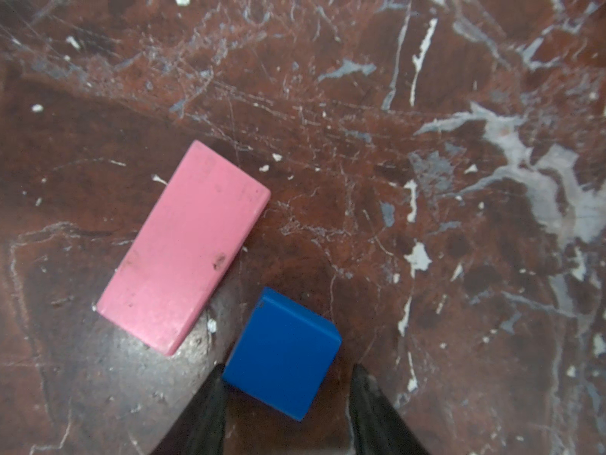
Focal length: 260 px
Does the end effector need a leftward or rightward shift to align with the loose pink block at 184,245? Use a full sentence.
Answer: The lateral correction needed for the loose pink block at 184,245 is to the left.
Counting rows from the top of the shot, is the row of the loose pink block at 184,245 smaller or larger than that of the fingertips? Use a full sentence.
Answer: The row number is smaller for the loose pink block at 184,245.
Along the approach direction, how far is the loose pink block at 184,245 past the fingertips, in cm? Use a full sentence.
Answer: The loose pink block at 184,245 lies ahead of the gripper tips, along the gripper axis, by 1.0 centimetres.
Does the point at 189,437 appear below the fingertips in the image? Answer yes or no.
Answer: Yes.
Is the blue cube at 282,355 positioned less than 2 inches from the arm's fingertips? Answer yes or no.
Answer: yes
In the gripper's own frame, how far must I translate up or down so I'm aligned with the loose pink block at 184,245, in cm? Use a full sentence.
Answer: The up/down offset of the loose pink block at 184,245 from the tool axis, in the gripper's own frame, is 4.6 centimetres up.
